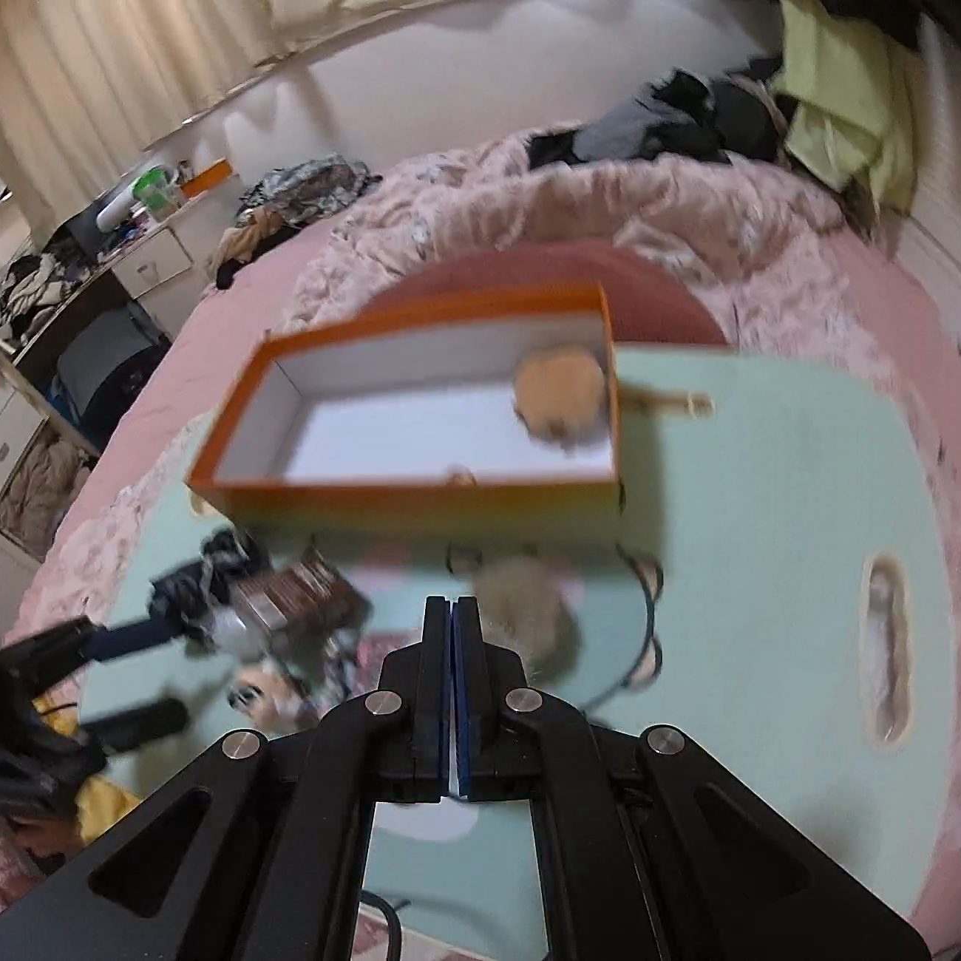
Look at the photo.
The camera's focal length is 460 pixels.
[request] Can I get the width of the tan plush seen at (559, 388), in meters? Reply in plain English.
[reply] A grasp on the tan plush seen at (559, 388) requires a jaw opening of about 0.052 meters.
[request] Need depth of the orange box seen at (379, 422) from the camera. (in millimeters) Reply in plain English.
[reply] The estimated depth of the orange box seen at (379, 422) from the camera is 305 millimeters.
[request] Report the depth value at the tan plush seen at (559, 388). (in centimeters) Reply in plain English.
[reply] The distance between the lens and the tan plush seen at (559, 388) is 23.5 centimeters.
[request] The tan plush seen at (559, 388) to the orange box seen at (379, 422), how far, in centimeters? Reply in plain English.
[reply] In the real scene, the tan plush seen at (559, 388) and the orange box seen at (379, 422) are separated by 12.7 centimeters, point to point.
